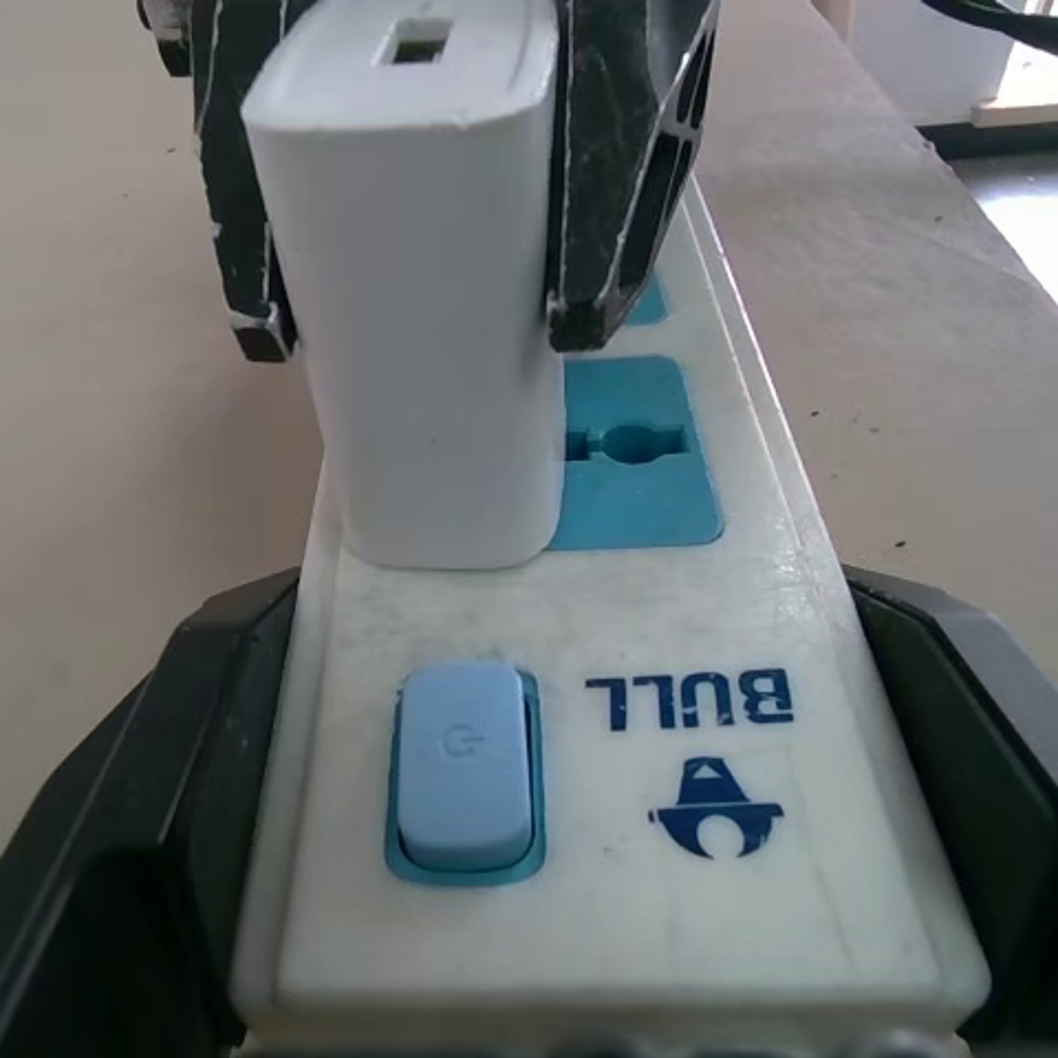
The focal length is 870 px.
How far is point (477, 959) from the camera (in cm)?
6.8
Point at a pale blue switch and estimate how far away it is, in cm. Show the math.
Position in the image: (463, 743)
Edge pixels: (465, 662), (465, 871)
Span in the image = 871 - 662 = 209 px
Real span ~ 1.9 cm
Distance = focal length * real span / span in the image = 870 * 1.9 / 209 = 7.9 cm
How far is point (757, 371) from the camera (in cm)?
11.5
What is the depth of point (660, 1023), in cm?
6.7
